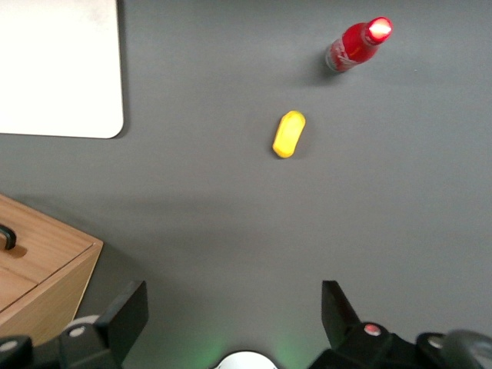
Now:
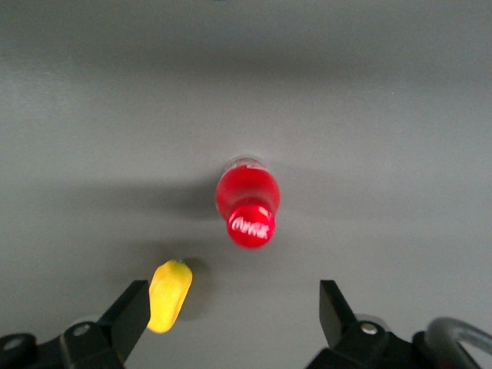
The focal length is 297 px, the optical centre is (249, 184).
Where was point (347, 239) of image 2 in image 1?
[407, 100]
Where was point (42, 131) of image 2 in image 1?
[213, 27]
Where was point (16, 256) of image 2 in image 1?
[192, 113]
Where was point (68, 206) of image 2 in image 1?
[226, 78]
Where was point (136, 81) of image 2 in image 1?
out of view
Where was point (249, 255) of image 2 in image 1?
[341, 111]
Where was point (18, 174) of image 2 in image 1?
[197, 57]
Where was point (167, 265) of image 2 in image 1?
[292, 112]
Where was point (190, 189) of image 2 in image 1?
[304, 65]
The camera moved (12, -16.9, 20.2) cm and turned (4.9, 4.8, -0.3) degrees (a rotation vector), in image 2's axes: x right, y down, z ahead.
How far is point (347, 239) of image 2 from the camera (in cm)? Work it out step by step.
Match in image 1: (407, 100)
Lens distortion: small
Without the rotation = (407, 100) rotated by (-4.9, -4.8, 0.3) degrees = (374, 130)
Parallax in y = 130 - 239 = -109 px
Pixels from centre = 130 - 184 = -54 px
Depth = (focal length × move down - pixels from centre × move ahead) / parallax = (297 × (-16.9) - (-54) × 20.2) / (-109) = (-5019.3 - (-1090.8)) / (-109) = -3928.5 / (-109) = 36.0 cm
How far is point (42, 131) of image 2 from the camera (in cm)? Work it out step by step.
Match in image 1: (213, 27)
Lens distortion: small
Without the rotation = (213, 27) rotated by (-4.9, -4.8, 0.3) degrees = (190, 56)
Parallax in x = 190 - 42 = 148 px
Pixels from centre = 190 - 249 = -59 px
Depth = (focal length × move right - pixels from centre × move ahead) / parallax = (297 × 12 - (-59) × 20.2) / 148 = (3564 - (-1191.8)) / 148 = 4755.8 / 148 = 32.1 cm
